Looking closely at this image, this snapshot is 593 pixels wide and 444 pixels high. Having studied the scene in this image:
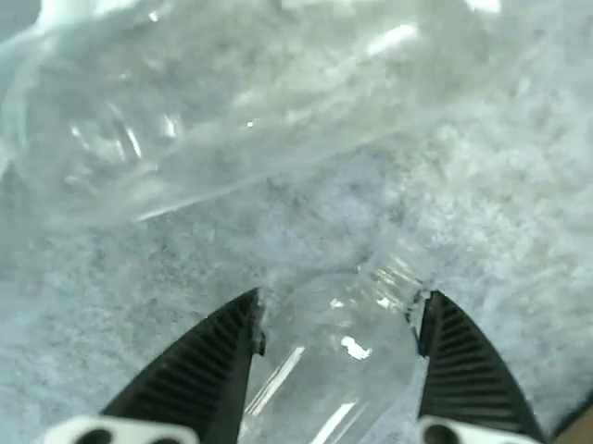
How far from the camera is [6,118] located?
11.2 cm

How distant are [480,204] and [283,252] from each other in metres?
0.058

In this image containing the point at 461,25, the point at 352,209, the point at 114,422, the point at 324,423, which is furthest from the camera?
the point at 324,423

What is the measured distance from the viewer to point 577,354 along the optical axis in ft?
0.458

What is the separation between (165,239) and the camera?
5.02 inches

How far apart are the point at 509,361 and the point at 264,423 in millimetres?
88

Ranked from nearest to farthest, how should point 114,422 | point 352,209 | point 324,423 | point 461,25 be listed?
point 114,422 < point 461,25 < point 352,209 < point 324,423

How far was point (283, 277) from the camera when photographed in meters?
0.132

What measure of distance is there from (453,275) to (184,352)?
0.081 meters

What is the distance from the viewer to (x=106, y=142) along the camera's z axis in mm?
114

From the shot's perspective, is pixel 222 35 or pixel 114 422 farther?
pixel 222 35

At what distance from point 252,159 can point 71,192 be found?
54mm

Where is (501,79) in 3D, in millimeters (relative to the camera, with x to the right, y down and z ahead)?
(47, -35, 102)

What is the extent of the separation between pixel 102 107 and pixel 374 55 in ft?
0.233

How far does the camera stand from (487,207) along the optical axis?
4.64 inches

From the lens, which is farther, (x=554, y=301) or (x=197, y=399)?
(x=554, y=301)

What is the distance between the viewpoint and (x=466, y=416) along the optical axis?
3.20 inches

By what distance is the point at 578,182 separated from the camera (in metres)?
0.113

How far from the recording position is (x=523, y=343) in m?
0.139

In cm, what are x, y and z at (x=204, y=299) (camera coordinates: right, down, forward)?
(-3.4, 2.5, 13.7)

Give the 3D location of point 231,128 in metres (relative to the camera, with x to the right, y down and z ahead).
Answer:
(-0.020, -0.025, 0.111)

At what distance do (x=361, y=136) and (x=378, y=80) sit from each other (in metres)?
0.015

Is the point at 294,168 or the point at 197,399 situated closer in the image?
the point at 197,399
